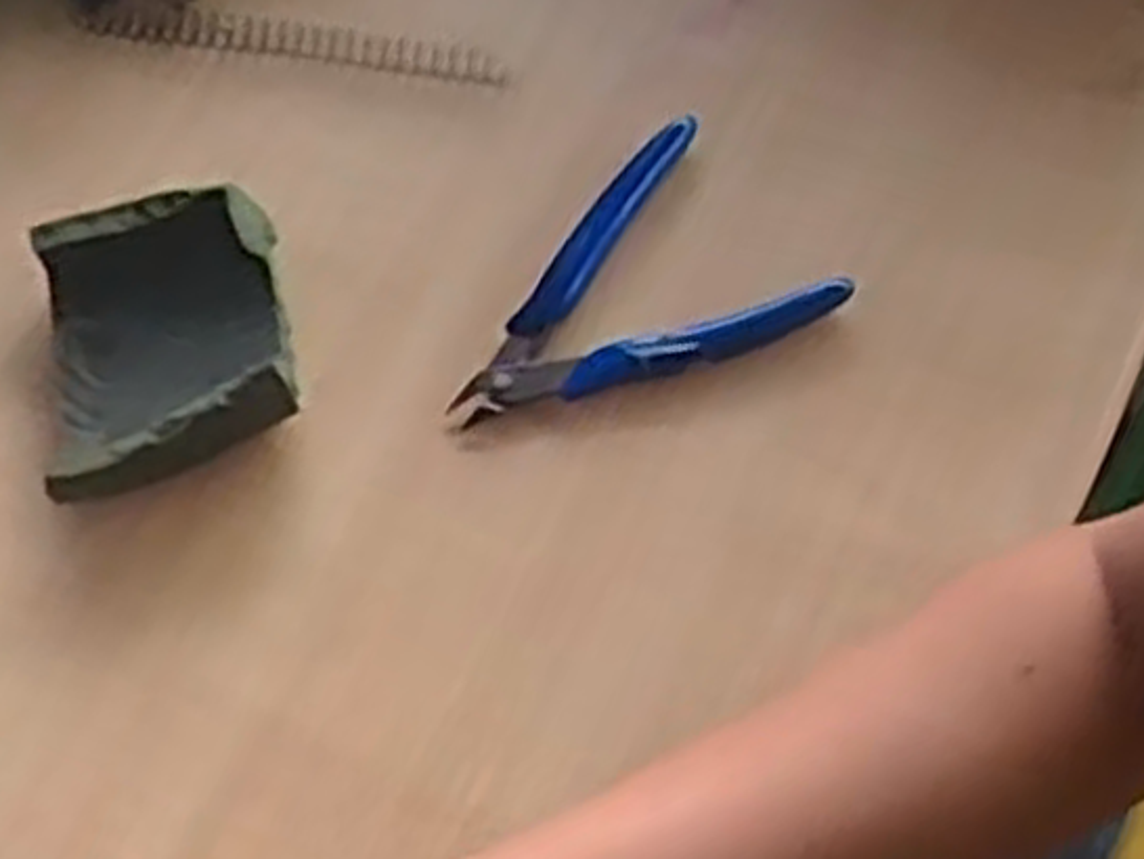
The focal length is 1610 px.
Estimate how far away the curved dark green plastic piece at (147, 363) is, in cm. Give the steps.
Opposite edges: (165, 190), (163, 478)
Real span across the view ≈ 8.8 cm
Span in the image = √((165 - 163)² + (478 - 190)²) = 288 px
Depth = focal length · real span / span in the image = 1610 · 8.8 / 288 = 49.2 cm
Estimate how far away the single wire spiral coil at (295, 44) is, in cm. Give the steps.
Opposite edges: (79, 11), (504, 65)
Real span across the view ≈ 14.4 cm
Span in the image = √((504 - 79)² + (65 - 11)²) = 428 px
Depth = focal length · real span / span in the image = 1610 · 14.4 / 428 = 54.2 cm
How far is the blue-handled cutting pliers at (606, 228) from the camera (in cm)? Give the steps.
Opposite edges: (448, 413), (854, 283)
Real span across the view ≈ 13.2 cm
Span in the image = √((854 - 448)² + (413 - 283)²) = 426 px
Depth = focal length · real span / span in the image = 1610 · 13.2 / 426 = 49.9 cm
